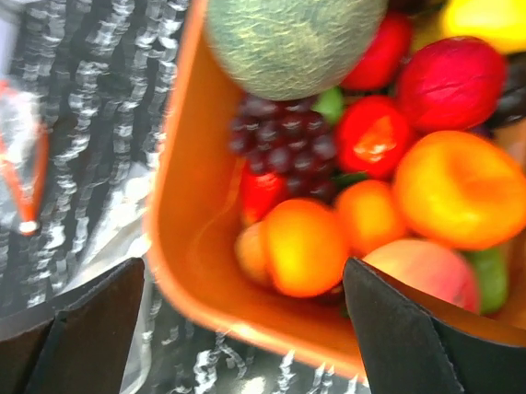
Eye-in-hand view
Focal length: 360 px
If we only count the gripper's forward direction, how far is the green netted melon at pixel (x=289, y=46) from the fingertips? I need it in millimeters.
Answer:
131 millimeters
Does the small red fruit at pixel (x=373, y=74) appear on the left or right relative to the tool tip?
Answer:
Right
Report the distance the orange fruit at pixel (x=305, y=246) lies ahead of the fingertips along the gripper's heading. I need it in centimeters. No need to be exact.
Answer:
7 centimeters
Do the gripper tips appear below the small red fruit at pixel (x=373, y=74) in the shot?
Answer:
Yep
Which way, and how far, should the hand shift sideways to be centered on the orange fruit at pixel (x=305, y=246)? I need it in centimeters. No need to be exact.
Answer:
Right 4 centimeters
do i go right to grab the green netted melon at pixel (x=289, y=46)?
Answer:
Yep
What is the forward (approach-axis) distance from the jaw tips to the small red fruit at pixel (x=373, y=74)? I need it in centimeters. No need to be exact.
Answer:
21 centimeters
